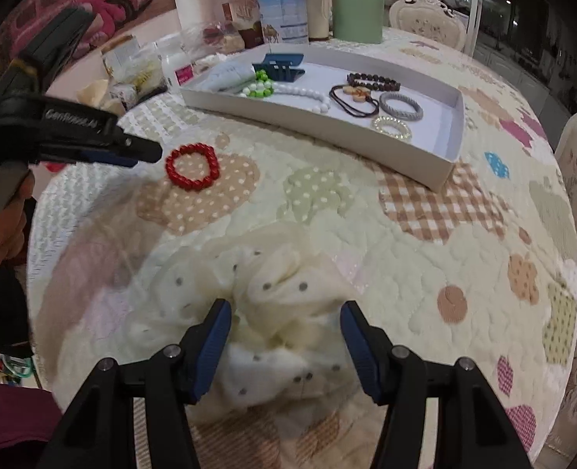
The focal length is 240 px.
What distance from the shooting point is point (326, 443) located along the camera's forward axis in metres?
0.09

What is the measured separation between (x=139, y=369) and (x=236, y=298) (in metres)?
0.06

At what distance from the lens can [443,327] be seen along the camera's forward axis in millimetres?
118

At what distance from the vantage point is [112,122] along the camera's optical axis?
0.10 metres

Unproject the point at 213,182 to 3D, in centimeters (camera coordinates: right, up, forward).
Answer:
(-6.4, 4.5, 19.3)

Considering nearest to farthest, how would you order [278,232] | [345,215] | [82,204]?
[278,232] < [345,215] < [82,204]

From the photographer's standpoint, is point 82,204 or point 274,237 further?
point 82,204

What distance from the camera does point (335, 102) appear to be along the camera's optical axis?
24.4 cm

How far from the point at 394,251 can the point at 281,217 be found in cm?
8.2

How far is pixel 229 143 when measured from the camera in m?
0.22

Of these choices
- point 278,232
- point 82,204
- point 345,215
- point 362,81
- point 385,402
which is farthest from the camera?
point 362,81

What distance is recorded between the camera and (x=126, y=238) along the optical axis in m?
0.17

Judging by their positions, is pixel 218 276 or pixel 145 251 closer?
pixel 218 276

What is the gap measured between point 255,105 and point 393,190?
0.502ft

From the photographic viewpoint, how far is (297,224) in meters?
0.16

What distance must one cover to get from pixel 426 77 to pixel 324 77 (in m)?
0.15

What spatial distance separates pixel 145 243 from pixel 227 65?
25.4cm

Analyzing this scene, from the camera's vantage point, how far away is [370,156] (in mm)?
187

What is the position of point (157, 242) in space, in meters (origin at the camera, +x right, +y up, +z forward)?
(-0.104, -0.005, 0.168)

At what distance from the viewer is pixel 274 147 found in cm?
21.0

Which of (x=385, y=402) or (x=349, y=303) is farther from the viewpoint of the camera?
(x=349, y=303)

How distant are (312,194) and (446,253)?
109mm

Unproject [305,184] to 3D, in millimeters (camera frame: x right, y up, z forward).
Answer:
(13, 39, 183)
